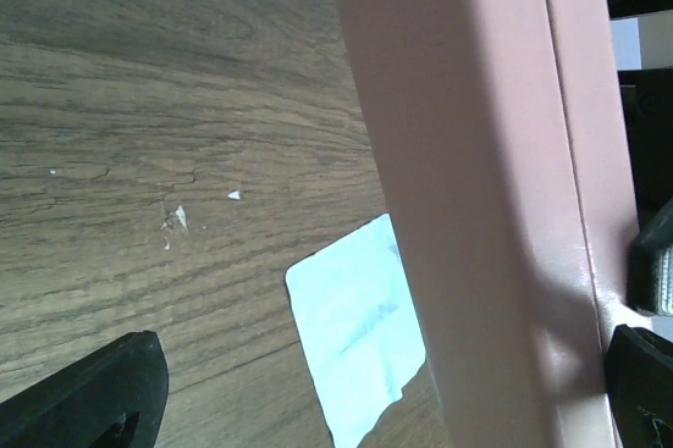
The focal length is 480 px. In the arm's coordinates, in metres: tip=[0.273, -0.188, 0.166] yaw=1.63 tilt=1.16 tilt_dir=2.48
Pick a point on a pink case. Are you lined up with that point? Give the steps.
Pink case: at (473, 11)
Where the gripper would land if it went straight down: (31, 353)
Offset right in the picture ≈ -0.026 m, ignoring height (the point only appears right of the landing spot because of the viewpoint)
Offset up in the picture ≈ 0.051 m
Picture right, in the arm's axes = (cos(yaw), sin(yaw)) = (cos(1.63), sin(1.63)) = (-0.059, 0.998)
Picture up, in the arm's axes = (-sin(yaw), cos(yaw)) = (-0.998, -0.059)
Move = offset right × picture right + offset up × picture up = -0.026 × (-0.059, 0.998) + 0.051 × (-0.998, -0.059) = (-0.049, -0.029) m
Target = tip + move = (0.273, -0.188) + (-0.049, -0.029) = (0.224, -0.217) m
Length of the move = √((-0.049)² + (-0.029)²) = 0.057 m
Lined up (within 0.02 m)? 0.057 ≥ 0.02, so no
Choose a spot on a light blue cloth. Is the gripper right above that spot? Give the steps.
Light blue cloth: at (351, 304)
Where the gripper would land if it went straight down: (31, 353)
Offset right in the picture ≈ 0.199 m
Offset up in the picture ≈ 0.030 m
Picture right, in the arm's axes = (cos(yaw), sin(yaw)) = (cos(1.63), sin(1.63)) = (-0.059, 0.998)
Picture up, in the arm's axes = (-sin(yaw), cos(yaw)) = (-0.998, -0.059)
Move = offset right × picture right + offset up × picture up = 0.199 × (-0.059, 0.998) + 0.030 × (-0.998, -0.059) = (-0.042, 0.197) m
Target = tip + move = (0.273, -0.188) + (-0.042, 0.197) = (0.231, 0.009) m
Length of the move = √((-0.042)² + 0.197²) = 0.201 m
Lined up (within 0.02 m)? 0.201 ≥ 0.02, so no
